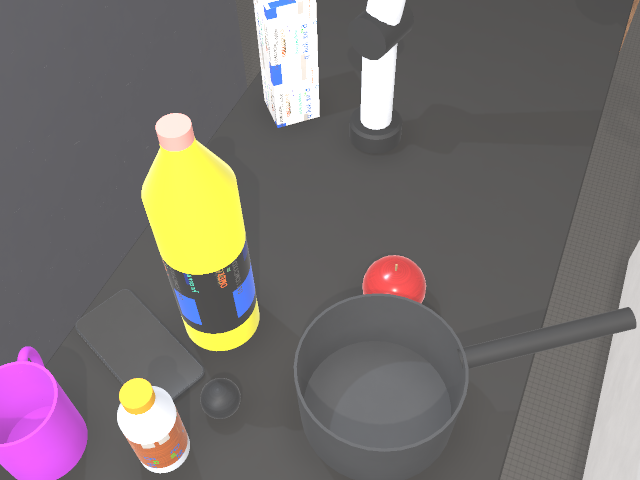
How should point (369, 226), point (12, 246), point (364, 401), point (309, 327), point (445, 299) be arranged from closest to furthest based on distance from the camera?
point (309, 327) → point (364, 401) → point (445, 299) → point (369, 226) → point (12, 246)

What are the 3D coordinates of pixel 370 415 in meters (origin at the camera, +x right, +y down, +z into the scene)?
(0.054, 0.187, 0.762)

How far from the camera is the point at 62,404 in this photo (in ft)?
2.26

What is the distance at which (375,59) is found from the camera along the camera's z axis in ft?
2.86

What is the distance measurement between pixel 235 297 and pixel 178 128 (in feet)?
0.72

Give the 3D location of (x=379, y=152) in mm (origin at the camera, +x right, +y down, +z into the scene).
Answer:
(83, -122, 994)

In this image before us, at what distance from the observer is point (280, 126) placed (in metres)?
1.03

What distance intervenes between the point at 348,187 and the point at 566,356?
87.2 centimetres

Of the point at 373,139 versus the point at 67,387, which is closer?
the point at 67,387

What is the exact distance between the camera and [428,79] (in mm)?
1093

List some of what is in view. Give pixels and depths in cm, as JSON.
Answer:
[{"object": "mug", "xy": [28, 412], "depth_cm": 77.1}, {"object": "bottle", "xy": [201, 237], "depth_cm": 64.9}]

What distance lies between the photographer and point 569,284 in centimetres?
170.4

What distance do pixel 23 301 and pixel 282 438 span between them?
2.265ft

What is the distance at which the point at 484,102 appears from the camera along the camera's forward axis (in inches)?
41.69

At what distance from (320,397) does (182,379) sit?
154mm

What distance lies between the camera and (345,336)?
31.31 inches

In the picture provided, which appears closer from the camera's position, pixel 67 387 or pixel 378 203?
pixel 67 387

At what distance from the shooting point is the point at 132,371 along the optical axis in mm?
795
